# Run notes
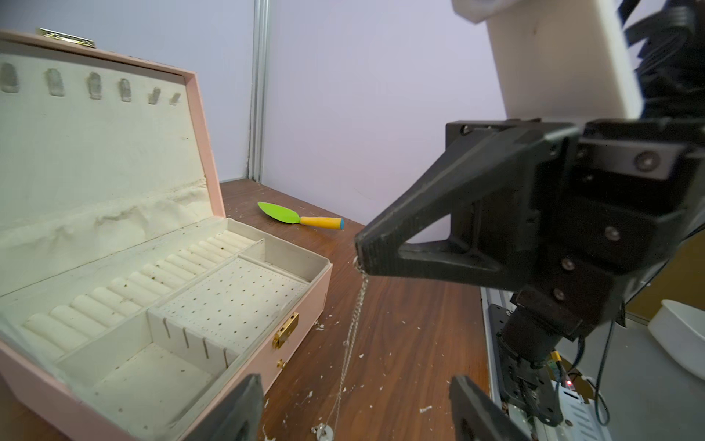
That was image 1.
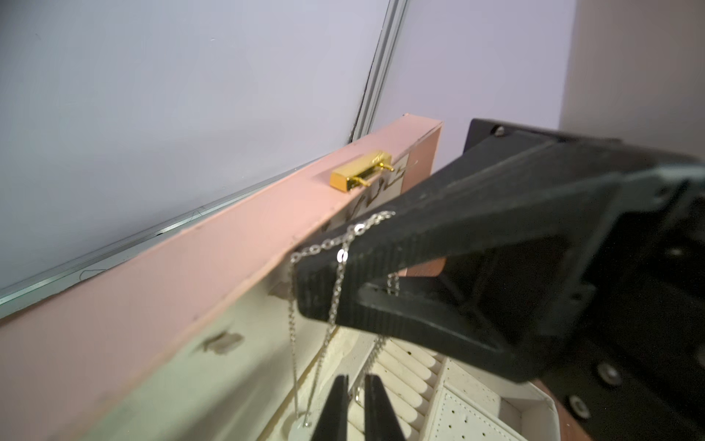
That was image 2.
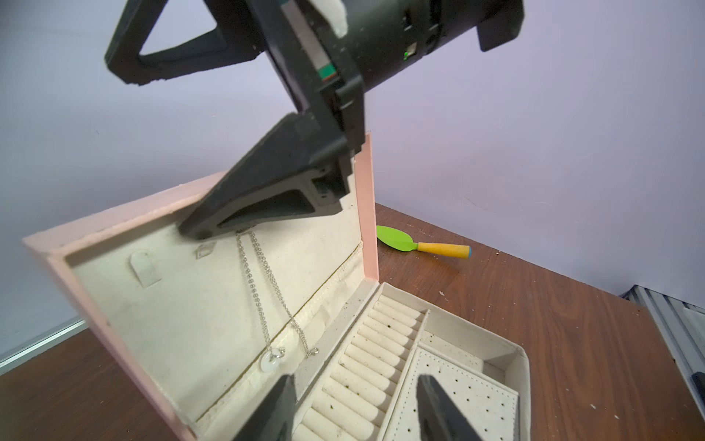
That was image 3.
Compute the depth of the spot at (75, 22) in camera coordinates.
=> The distance between the lens and the spot at (75, 22) is 10.0 inches.
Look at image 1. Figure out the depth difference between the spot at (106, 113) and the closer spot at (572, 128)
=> The difference in camera distance, the spot at (106, 113) minus the spot at (572, 128), is 5.9 inches.
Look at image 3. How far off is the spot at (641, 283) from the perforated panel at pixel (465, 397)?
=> Taking depth into account, the perforated panel at pixel (465, 397) and the spot at (641, 283) are 22.2 inches apart.
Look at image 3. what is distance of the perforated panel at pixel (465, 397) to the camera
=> The estimated depth of the perforated panel at pixel (465, 397) from the camera is 9.0 inches.
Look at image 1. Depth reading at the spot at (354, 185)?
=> Measured from the camera, the spot at (354, 185) is 27.8 inches away.
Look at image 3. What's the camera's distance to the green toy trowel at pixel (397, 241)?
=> The distance from the camera to the green toy trowel at pixel (397, 241) is 20.8 inches.
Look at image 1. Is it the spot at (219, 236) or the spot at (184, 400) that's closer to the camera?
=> Comparing the spot at (219, 236) and the spot at (184, 400), the smaller distance from the camera belongs to the spot at (184, 400).
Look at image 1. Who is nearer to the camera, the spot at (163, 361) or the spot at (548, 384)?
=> Between the spot at (163, 361) and the spot at (548, 384), the one closer to the camera is the spot at (163, 361).
